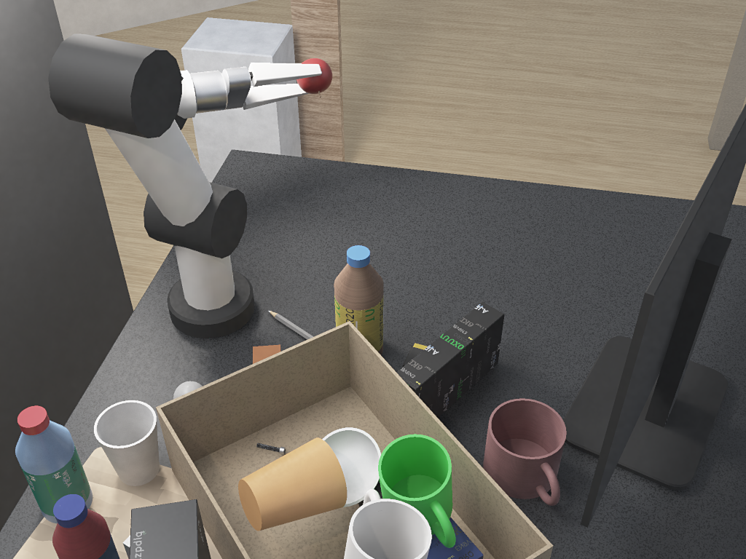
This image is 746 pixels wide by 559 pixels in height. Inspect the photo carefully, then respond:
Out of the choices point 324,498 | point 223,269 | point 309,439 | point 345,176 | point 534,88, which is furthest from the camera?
point 534,88

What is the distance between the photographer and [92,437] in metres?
1.092

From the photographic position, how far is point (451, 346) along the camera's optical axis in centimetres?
107.8

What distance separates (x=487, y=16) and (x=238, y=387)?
3188 mm

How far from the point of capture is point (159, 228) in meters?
1.127

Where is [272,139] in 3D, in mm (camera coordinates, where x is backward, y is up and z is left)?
(-2473, 408, 293)

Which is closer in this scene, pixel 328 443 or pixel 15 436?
pixel 328 443

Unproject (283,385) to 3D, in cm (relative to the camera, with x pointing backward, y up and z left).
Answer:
(-106.8, -13.3, 11.3)

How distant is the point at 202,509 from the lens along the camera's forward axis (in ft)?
3.125

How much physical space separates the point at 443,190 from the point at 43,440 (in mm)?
827

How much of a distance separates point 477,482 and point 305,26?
1.895m

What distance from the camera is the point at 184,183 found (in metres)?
1.042

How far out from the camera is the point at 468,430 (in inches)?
43.25

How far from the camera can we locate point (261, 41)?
2361 mm

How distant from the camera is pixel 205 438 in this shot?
1042 mm

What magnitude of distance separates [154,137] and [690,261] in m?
0.598

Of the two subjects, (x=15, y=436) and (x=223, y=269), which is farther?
(x=15, y=436)
